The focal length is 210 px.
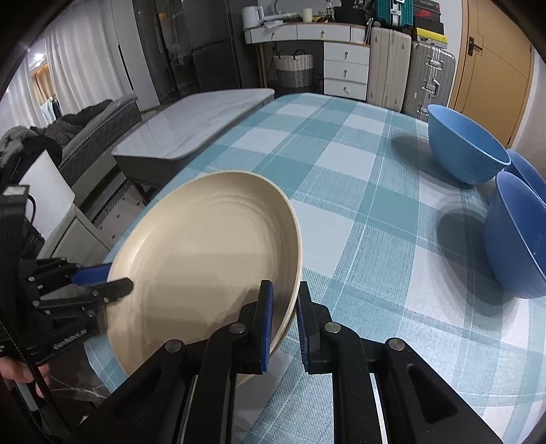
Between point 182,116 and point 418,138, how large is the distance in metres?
0.83

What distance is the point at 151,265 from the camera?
181 millimetres

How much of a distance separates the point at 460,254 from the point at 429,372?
0.658ft

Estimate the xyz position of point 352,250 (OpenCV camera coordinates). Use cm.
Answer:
(6.6, 1.3, 19.2)

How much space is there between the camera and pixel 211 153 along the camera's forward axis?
31.1cm

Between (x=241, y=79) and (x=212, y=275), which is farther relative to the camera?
(x=241, y=79)

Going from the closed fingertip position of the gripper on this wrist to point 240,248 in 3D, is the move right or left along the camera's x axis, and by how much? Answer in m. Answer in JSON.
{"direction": "left", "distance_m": 0.034}

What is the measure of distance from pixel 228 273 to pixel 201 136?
1.792 feet

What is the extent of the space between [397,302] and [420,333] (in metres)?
0.04

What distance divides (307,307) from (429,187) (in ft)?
0.86

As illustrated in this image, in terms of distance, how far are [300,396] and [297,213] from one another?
0.17 meters

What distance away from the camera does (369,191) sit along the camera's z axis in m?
0.24

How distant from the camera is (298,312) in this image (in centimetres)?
9.5

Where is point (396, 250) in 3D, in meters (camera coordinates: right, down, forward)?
(0.114, 0.013, 0.188)

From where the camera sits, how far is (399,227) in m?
0.20

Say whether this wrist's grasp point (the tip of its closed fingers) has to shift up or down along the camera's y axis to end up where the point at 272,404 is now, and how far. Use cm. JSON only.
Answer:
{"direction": "down", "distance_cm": 8.9}

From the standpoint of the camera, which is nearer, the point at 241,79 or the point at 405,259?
the point at 405,259

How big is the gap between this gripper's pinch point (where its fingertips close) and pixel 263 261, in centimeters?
3.2

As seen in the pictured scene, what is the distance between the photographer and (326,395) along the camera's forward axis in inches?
4.80

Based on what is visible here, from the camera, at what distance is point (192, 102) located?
798mm

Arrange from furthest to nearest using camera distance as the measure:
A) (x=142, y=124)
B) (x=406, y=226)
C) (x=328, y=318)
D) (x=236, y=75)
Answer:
1. (x=236, y=75)
2. (x=142, y=124)
3. (x=406, y=226)
4. (x=328, y=318)

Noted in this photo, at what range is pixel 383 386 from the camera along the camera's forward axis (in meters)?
0.06

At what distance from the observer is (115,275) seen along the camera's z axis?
0.16m

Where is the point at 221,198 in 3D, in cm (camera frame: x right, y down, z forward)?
(-5.8, -3.7, 19.3)

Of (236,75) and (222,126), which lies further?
(236,75)

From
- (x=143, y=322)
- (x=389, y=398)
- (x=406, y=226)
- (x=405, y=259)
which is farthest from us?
(x=406, y=226)

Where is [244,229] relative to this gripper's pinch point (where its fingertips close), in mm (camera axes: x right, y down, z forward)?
(-32, -43, 41)
